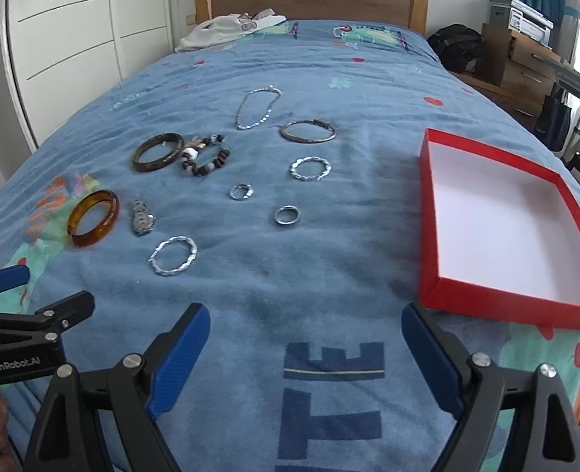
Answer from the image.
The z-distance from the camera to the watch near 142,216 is 23.6 centimeters.
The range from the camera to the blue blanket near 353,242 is 19.7 centimeters.
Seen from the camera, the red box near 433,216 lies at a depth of 17.0 centimeters.
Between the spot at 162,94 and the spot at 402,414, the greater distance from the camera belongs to the spot at 162,94.
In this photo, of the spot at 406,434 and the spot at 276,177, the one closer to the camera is the spot at 406,434.
